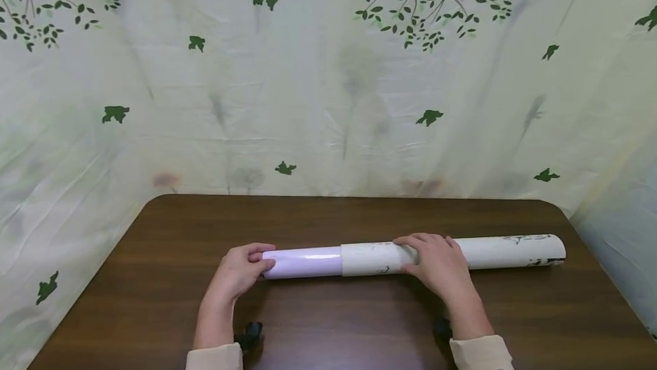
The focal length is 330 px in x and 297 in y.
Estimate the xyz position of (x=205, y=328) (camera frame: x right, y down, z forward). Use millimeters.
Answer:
(-165, 215, 473)

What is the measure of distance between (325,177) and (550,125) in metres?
0.50

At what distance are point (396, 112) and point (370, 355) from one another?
46.9cm

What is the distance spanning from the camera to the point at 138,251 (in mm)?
700

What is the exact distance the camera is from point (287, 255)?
623mm

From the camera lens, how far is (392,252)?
620mm

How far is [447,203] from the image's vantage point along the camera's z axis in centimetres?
80.8

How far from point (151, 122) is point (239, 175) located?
0.22 metres

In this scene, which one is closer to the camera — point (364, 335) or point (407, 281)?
point (364, 335)

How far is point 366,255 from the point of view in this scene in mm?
619

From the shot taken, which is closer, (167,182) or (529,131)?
(529,131)

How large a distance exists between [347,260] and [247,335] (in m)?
0.21

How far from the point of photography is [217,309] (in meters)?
0.49

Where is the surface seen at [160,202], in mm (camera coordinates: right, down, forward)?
(-418, 47, 854)

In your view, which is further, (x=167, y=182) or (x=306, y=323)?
(x=167, y=182)

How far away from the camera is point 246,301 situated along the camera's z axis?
614 mm

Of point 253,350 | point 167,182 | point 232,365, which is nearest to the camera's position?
point 232,365

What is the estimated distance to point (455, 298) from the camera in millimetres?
478

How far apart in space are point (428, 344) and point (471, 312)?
13.1 cm

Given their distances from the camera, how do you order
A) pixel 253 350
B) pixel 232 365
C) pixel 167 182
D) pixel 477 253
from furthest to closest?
1. pixel 167 182
2. pixel 477 253
3. pixel 253 350
4. pixel 232 365

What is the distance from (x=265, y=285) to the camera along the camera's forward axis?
63.4cm

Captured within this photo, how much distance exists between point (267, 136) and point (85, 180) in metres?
0.34

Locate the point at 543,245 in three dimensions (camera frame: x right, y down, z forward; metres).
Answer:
(0.407, 0.128, 0.611)
